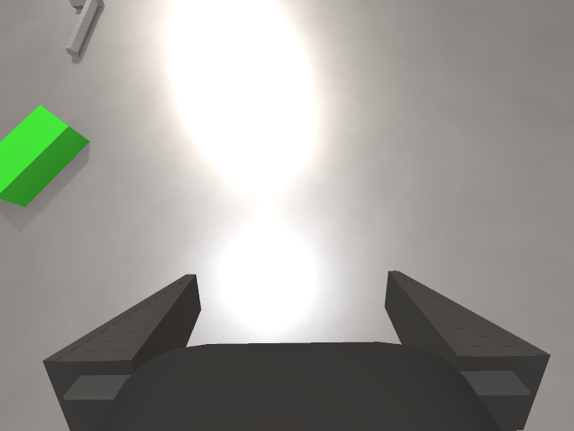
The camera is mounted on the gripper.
**Distance from the hex key at 82,25 to the surface at 486,239 in cm? Answer in JSON.**
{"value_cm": 30.6}

**Please report the distance between the lens and the block at 36,155. (Unit: cm) Answer in JSON.**
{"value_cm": 16.0}

**The surface at 9,298 is how far from the camera in cm? Answer in JSON.**
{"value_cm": 15.1}

**the depth at the hex key at 82,25 in cm? Answer in JSON.**
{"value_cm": 20.7}

**Distance of the block at 36,155 relative to the surface at 162,75 in cm? Answer in JSON.**
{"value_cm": 9.2}

**Quick check: how far is the surface at 484,191 from the surface at 524,329 in cm? Answer in JSON.**
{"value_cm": 6.5}

